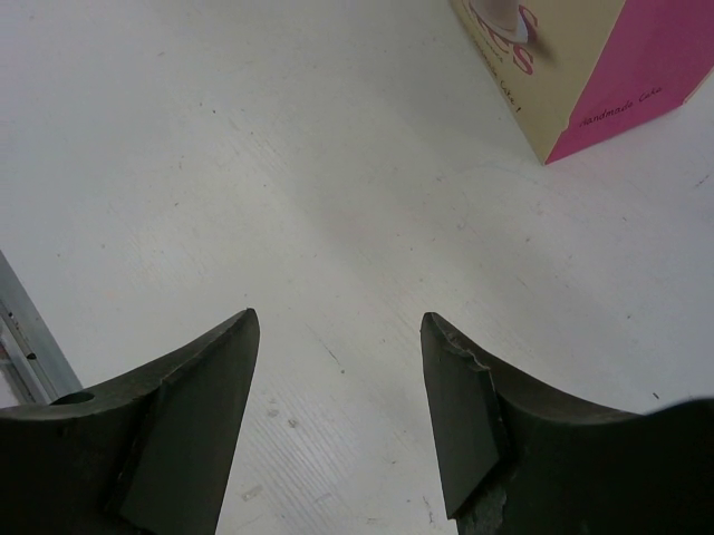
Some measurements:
point (54, 203) observed depth: 0.35 metres
point (358, 206) observed depth: 0.32 metres
point (337, 60) observed depth: 0.36 metres
